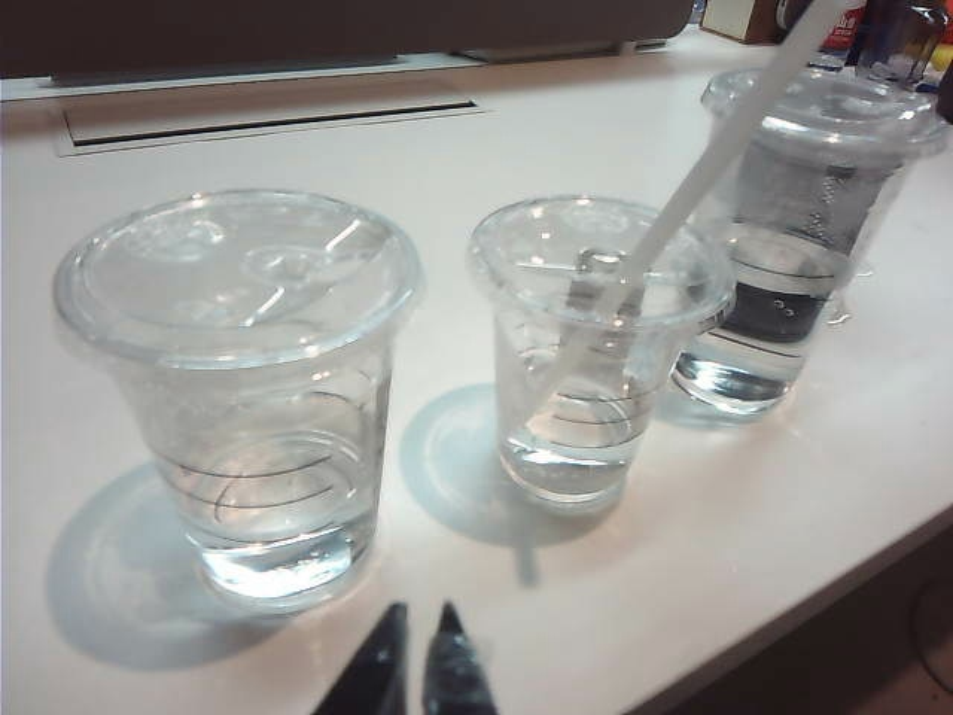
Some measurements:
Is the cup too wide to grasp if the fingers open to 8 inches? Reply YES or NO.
NO
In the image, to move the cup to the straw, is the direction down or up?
up
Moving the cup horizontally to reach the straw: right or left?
right
